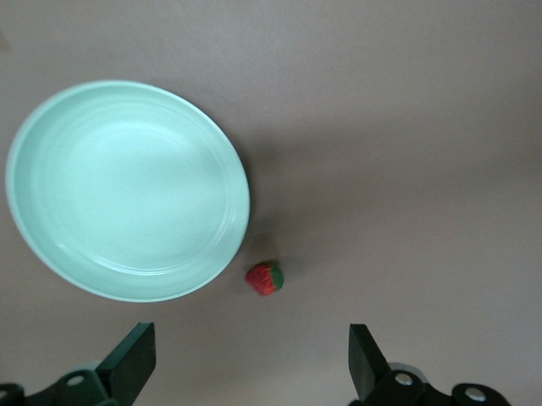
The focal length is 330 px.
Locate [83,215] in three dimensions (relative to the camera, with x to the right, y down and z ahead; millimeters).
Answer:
(-176, 8, 301)

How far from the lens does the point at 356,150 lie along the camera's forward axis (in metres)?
0.310

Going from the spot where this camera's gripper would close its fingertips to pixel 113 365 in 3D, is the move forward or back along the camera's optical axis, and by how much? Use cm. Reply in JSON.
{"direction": "back", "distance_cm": 5.0}

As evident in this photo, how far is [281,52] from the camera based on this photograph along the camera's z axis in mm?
277

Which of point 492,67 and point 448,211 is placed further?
point 448,211

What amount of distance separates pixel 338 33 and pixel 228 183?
0.524ft

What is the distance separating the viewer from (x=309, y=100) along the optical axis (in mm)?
292

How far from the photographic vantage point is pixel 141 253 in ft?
1.045

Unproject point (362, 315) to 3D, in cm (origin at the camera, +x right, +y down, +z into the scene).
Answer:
(10.1, 12.4, 37.1)

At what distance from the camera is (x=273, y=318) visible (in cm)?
36.1

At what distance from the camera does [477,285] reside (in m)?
0.372

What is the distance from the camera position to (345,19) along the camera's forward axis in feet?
0.895

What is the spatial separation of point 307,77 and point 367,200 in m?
0.131

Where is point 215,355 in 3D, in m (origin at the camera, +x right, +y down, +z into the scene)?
(-0.066, 0.169, 0.369)

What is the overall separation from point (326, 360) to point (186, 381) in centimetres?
16.5

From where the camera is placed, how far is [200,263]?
319 millimetres

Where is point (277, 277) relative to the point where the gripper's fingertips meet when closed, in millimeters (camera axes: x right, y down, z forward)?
(14, 8, 161)

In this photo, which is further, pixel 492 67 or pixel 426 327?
pixel 426 327

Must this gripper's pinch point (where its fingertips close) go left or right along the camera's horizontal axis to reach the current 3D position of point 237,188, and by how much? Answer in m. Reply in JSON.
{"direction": "left", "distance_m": 0.022}

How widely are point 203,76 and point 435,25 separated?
0.671 feet

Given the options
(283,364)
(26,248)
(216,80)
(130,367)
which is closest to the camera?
(130,367)

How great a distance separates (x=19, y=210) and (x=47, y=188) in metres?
0.027

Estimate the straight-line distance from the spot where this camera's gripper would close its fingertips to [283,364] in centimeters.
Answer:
25.1

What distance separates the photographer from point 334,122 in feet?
0.984

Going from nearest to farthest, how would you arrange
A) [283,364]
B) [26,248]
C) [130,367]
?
1. [130,367]
2. [26,248]
3. [283,364]

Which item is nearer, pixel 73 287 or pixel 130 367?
pixel 130 367

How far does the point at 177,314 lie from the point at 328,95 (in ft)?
0.879
